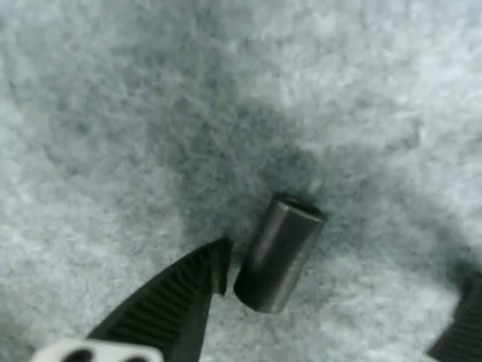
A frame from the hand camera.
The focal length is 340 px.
The camera is separated from the short dark metal cylinder sleeve by 10 cm.
The true length of the short dark metal cylinder sleeve, not its pixel size, is 4 cm.
To fit around the short dark metal cylinder sleeve, the fingers should spread 2 cm.
